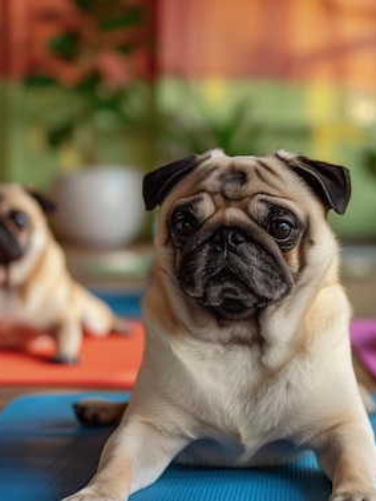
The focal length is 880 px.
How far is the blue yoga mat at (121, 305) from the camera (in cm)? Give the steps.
Edge pixels: (95, 294), (142, 295)
True span ≈ 24.9 cm
Span in pixels = √((142 − 95)² + (295 − 294)²) = 47 px
Distance = focal length × true span ÷ span in pixels = 880 × 24.9 ÷ 47 = 466.2 cm
